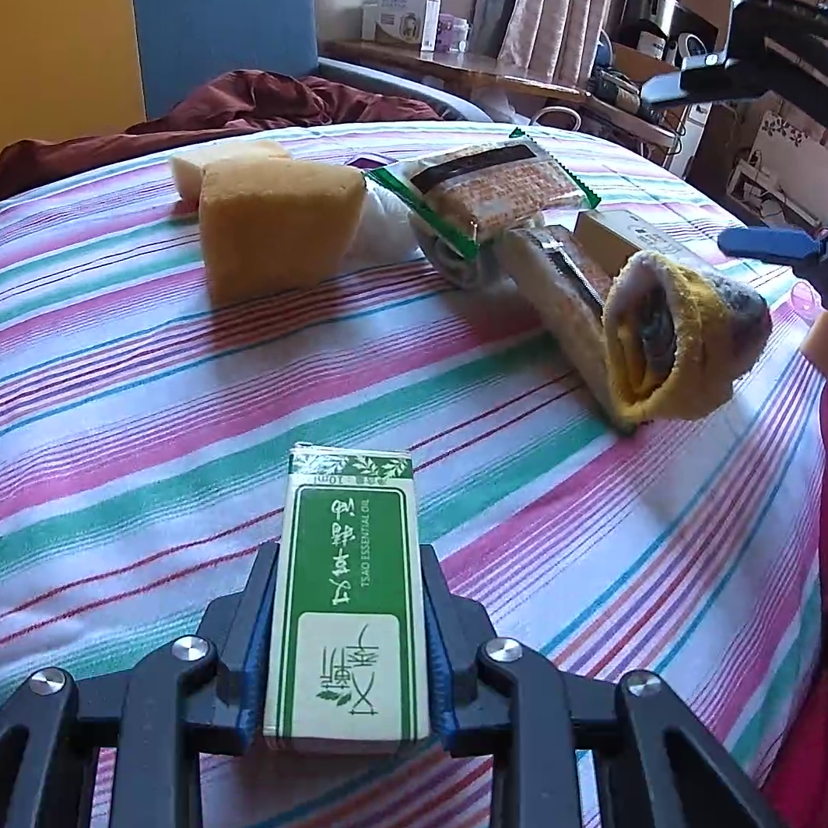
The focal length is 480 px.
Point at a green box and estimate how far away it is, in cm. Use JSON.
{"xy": [349, 677], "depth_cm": 7.5}
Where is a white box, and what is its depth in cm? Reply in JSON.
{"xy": [401, 23], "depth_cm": 89.9}
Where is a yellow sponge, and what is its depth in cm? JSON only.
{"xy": [279, 224], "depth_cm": 18.0}
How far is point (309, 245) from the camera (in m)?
0.195
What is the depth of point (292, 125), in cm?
52.5
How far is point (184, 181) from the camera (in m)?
0.249
